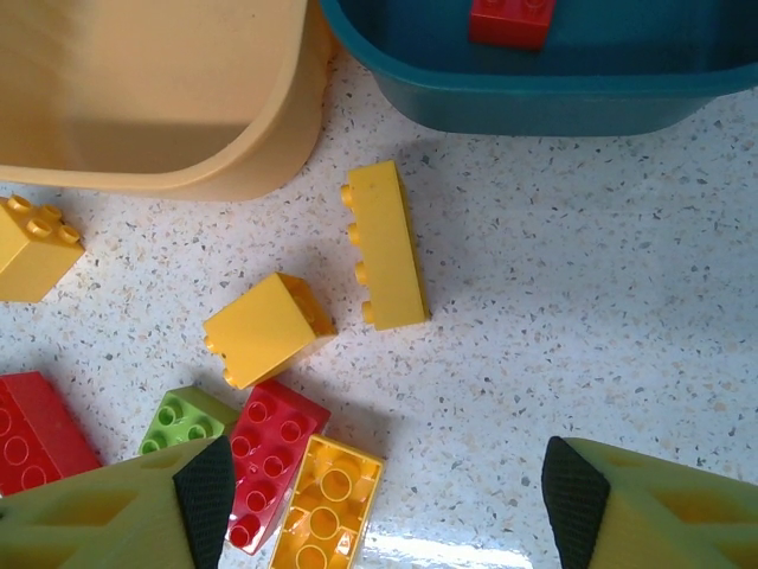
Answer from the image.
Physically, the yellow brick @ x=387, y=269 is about 62 millimetres in length.
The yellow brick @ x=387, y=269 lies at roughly 176 millimetres from the camera.
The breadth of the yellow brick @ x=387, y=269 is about 20 millimetres.
